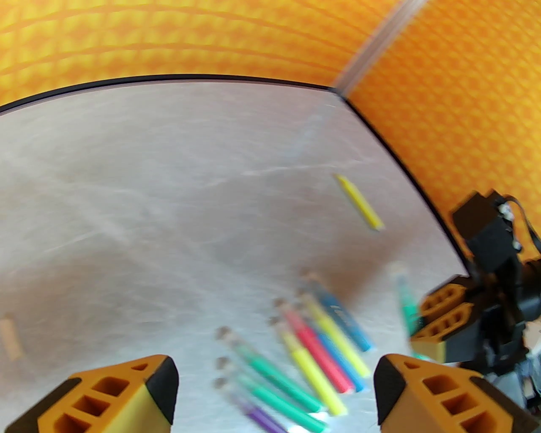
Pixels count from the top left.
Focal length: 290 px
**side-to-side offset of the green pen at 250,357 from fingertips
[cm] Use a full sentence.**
Measured left/right from the fingertips, the green pen at 250,357 sits 0.8 centimetres left.

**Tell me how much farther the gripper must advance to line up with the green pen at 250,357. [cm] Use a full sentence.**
In the pointing direction, the distance still to close between the jaws and the green pen at 250,357 is 11.0 centimetres.

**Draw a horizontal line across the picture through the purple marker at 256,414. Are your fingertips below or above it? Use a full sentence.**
The fingertips appear above the purple marker at 256,414 in the picture.

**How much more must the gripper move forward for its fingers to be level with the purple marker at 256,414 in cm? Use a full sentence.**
The fingertips would draw level with the purple marker at 256,414 after a forward move of 5.8 centimetres.

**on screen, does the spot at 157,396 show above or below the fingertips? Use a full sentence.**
The spot at 157,396 appears below the fingertips in the photo.

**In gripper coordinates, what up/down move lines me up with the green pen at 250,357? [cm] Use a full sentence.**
The up/down offset of the green pen at 250,357 from the tool axis, in the gripper's frame, is 14.5 centimetres down.

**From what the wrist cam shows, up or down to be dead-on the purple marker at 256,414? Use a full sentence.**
To point right at the purple marker at 256,414, the image-frame shift for the gripper is down.

